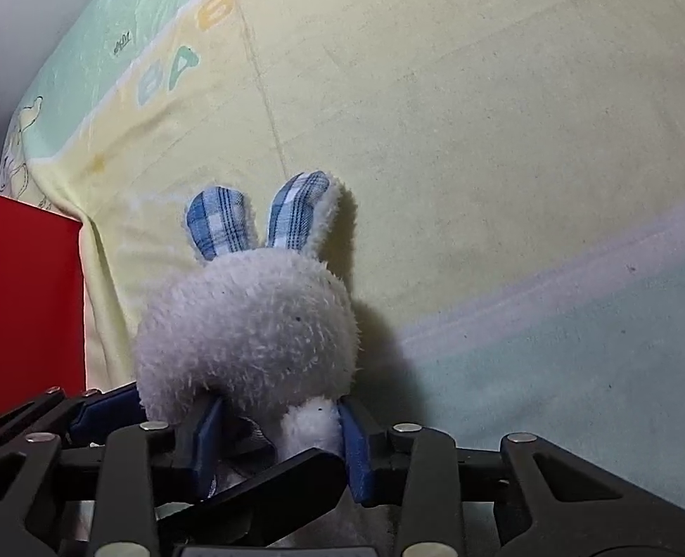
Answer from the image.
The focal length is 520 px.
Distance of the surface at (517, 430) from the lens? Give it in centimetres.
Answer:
15.1 centimetres.
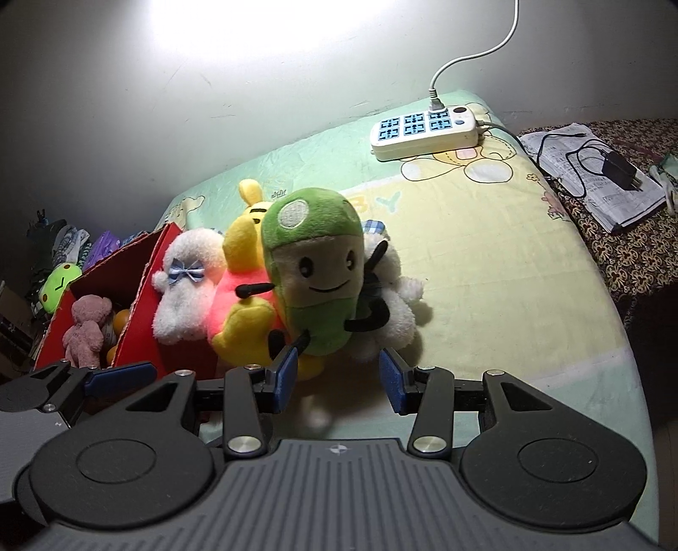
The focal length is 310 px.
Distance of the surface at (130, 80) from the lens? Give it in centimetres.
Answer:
48.8 centimetres.
